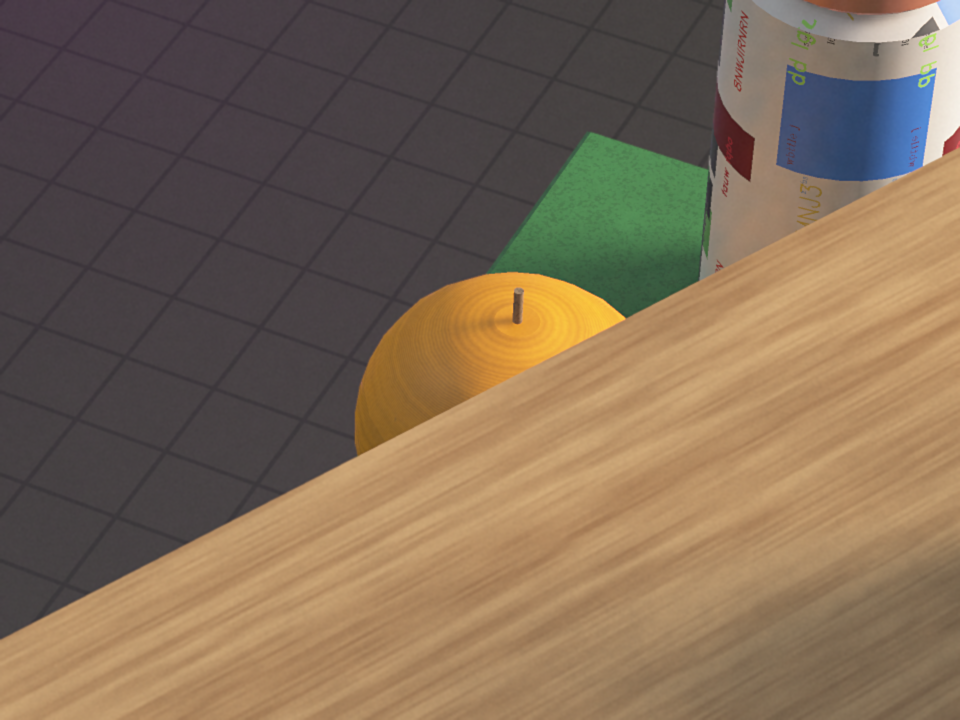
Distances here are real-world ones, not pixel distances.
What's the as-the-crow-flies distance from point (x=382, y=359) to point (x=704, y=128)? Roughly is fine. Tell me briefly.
Close to 1215 millimetres.
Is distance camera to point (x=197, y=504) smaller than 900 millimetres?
no
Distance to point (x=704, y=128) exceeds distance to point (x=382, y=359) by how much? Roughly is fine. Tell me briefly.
Depth difference is 1199 millimetres.
